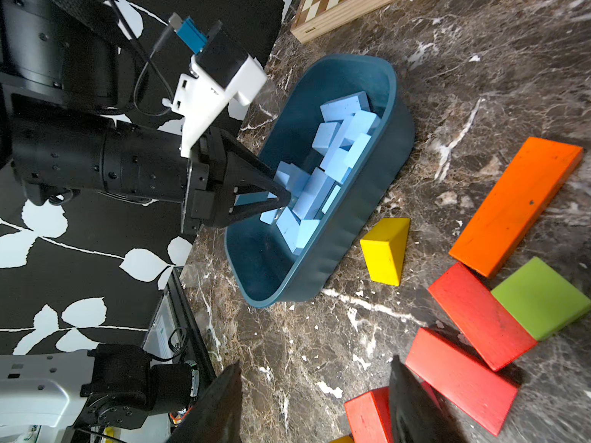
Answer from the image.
Please give distance of the red blocks located at (463, 377) from the spot at pixel (233, 74). Use a full sentence.
Measured in 3D, the distance from the red blocks located at (463, 377) to the spot at pixel (233, 74) is 24.4 cm.

The red blocks located at (463, 377) and the spot at pixel (393, 87): which one is nearer to the camera? Use a full sentence.
From the camera's viewpoint, the closer of the red blocks located at (463, 377) and the spot at pixel (393, 87) is the red blocks located at (463, 377).

The spot at pixel (582, 150) — depth? Use a full sentence.
In this image, the depth of the spot at pixel (582, 150) is roughly 14.3 cm.

Please determine how far apart the spot at pixel (56, 238) and the spot at pixel (455, 248) are. Use a full sentence.
The segment joining the spot at pixel (56, 238) and the spot at pixel (455, 248) has a length of 68.1 cm.

Find the depth of the spot at pixel (159, 374). Use a full sentence.
In this image, the depth of the spot at pixel (159, 374) is roughly 38.5 cm.

Depth to the spot at pixel (56, 238), please. Use a full sentence.
The spot at pixel (56, 238) is at a depth of 53.1 cm.

Give me the range from the camera to the spot at pixel (455, 248). Use a full sentence.
The estimated depth of the spot at pixel (455, 248) from the camera is 17.8 cm.

Report the depth value at the spot at pixel (233, 74). Use a full sentence.
From where the picture was taken, the spot at pixel (233, 74) is about 18.9 cm away.

